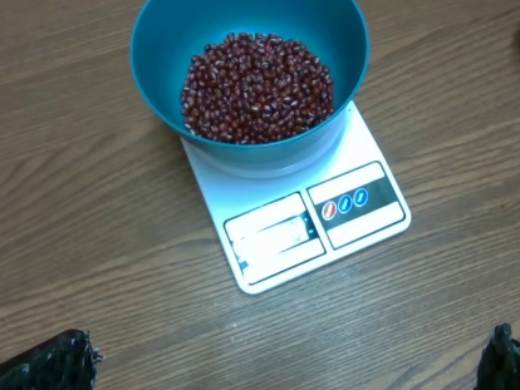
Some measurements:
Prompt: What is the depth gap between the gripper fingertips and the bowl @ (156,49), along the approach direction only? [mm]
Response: 255 millimetres

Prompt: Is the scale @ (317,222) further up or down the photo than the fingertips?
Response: Up

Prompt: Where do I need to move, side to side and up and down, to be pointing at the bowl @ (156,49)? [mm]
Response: Left by 101 millimetres, up by 47 millimetres

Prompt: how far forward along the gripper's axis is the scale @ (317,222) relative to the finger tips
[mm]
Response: 221 millimetres

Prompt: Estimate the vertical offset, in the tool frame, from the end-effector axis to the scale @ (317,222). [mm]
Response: Down by 82 millimetres

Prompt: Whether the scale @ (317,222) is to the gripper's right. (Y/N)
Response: Y

